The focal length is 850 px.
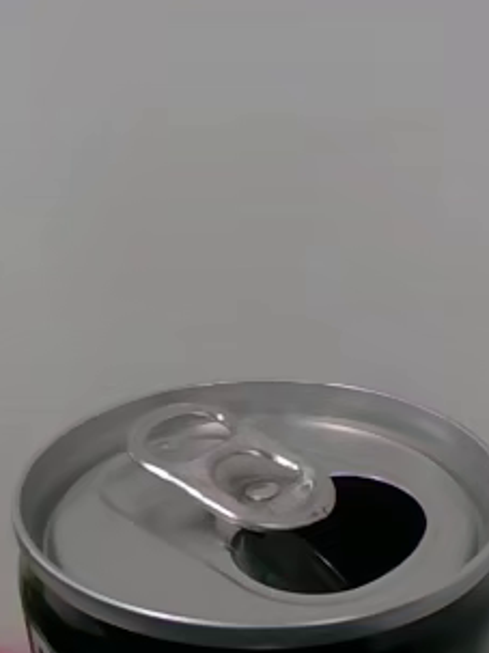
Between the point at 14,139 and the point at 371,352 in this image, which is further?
the point at 14,139

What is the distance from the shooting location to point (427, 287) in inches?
9.56

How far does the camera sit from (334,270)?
257 millimetres

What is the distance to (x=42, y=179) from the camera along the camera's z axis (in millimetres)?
311

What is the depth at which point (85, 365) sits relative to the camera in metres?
0.318

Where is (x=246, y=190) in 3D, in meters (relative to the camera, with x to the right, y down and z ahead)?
(0.001, -0.042, 0.268)

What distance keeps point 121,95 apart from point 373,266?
0.342ft

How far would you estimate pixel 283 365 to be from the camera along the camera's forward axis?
272 mm

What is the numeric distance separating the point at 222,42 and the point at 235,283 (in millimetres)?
73

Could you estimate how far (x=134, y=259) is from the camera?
29.6 cm

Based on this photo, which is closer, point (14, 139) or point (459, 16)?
point (459, 16)

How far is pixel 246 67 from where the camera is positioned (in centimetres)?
26.1

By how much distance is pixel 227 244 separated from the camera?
0.902 feet

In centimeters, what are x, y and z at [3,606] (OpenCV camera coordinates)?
(-11.0, 12.8, 38.1)

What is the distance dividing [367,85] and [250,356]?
0.299 feet

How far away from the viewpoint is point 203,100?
270 millimetres

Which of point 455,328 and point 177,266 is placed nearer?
point 455,328

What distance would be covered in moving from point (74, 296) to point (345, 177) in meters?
0.116

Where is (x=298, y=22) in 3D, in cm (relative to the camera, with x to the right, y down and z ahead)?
(1.6, -8.7, 25.0)

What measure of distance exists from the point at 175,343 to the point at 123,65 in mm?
93
